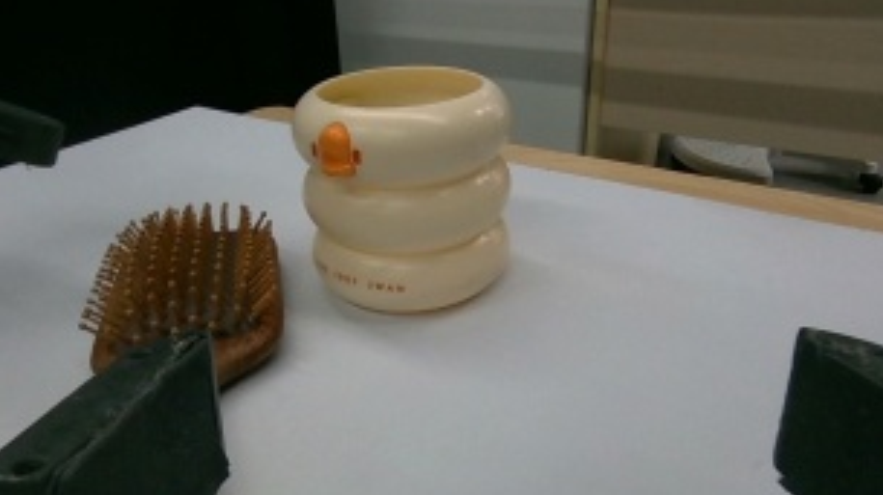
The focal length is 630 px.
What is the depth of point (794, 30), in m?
1.21
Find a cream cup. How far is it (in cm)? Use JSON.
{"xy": [398, 125], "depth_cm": 25.7}
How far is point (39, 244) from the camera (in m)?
0.40
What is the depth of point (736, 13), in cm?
124.3
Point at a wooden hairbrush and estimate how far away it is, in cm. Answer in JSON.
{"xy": [186, 276], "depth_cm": 29.6}
